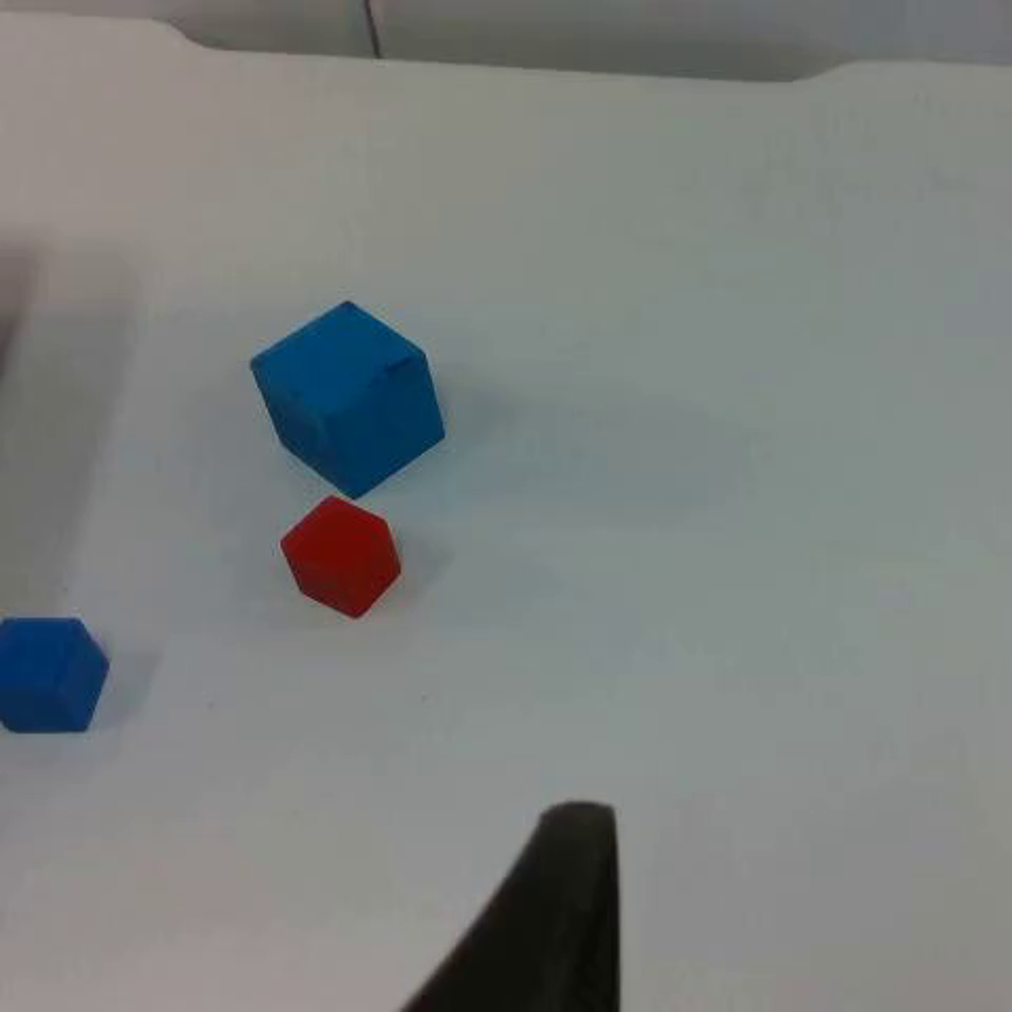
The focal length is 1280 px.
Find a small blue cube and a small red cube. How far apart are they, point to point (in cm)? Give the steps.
Small blue cube: at (47, 675), depth ≈ 43.8 cm
Small red cube: at (340, 553), depth ≈ 46.7 cm
Offset across the image ≈ 9.9 cm
Depth offset = 46.7 - 43.8 = 2.9 cm
Distance = sqrt(offset across the image^2 + depth offset^2) = sqrt(9.9^2 + 2.9^2) = 10.3 cm
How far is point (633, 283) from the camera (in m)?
0.608
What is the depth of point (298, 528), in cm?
47.5
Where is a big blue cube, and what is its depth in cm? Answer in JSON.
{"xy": [348, 399], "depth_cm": 48.9}
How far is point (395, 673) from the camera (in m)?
0.468
